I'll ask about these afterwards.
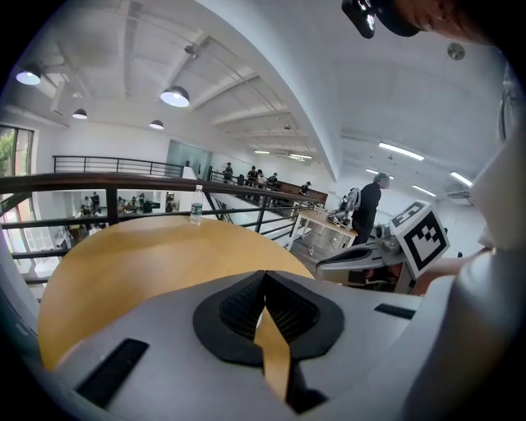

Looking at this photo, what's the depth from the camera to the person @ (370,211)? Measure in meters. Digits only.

1.56

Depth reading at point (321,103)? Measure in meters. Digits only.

1.74

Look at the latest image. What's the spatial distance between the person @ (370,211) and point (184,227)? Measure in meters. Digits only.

2.29

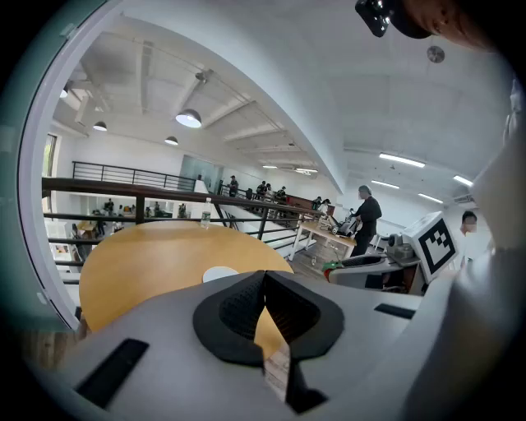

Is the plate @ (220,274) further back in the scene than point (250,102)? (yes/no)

No

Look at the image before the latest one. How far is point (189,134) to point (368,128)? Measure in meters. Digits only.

7.32

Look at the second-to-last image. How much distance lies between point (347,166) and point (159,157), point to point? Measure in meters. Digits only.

9.02

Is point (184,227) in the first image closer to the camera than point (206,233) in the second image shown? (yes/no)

Yes

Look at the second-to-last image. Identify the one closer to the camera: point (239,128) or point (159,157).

point (159,157)

